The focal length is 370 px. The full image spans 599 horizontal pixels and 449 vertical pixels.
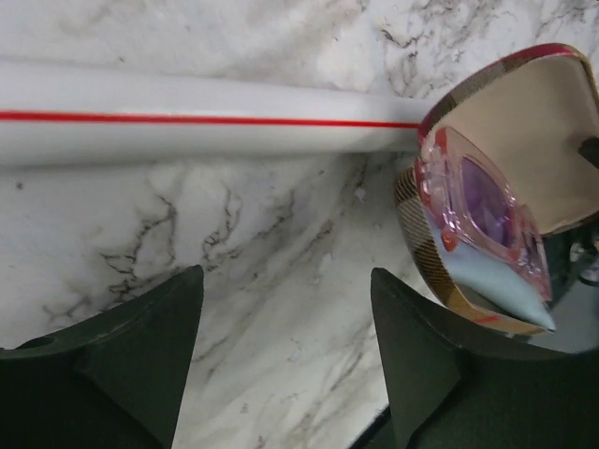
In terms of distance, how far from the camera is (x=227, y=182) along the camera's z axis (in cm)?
14.9

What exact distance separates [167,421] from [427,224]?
10.3 centimetres

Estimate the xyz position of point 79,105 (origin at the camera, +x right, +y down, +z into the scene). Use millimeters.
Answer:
(-55, -30, 89)

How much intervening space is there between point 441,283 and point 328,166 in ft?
0.270

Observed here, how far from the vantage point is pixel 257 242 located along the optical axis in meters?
0.166

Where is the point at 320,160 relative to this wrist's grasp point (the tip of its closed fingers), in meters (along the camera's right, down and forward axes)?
(0.015, -0.051, 0.025)

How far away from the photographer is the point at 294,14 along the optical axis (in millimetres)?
145

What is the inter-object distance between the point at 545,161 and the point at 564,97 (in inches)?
1.92

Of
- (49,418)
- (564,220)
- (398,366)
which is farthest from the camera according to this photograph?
(564,220)

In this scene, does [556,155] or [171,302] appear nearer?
[171,302]

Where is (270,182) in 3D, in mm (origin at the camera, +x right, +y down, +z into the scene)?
(-14, -20, 161)

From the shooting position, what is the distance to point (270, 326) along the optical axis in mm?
185

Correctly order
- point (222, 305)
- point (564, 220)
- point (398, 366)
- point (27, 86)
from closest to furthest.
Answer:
point (27, 86)
point (398, 366)
point (222, 305)
point (564, 220)

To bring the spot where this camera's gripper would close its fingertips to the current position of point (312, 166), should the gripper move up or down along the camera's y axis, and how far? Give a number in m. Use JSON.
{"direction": "up", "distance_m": 0.048}

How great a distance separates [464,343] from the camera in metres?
0.073

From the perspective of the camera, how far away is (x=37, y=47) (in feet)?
0.337

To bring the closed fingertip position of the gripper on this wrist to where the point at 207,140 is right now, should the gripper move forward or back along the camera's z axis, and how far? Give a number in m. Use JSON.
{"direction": "back", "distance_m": 0.036}

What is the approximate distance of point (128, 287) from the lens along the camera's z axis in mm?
137

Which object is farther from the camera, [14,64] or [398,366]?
[398,366]

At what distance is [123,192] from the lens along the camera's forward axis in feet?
0.415

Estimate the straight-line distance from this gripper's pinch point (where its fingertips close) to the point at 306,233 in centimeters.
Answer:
3.8

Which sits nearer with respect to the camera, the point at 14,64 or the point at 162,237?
the point at 14,64

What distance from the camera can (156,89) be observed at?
10.1 centimetres

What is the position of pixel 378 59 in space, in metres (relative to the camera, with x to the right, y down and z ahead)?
(0.037, -0.083, 0.178)

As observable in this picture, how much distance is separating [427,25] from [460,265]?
13.5 centimetres

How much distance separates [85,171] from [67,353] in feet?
0.239
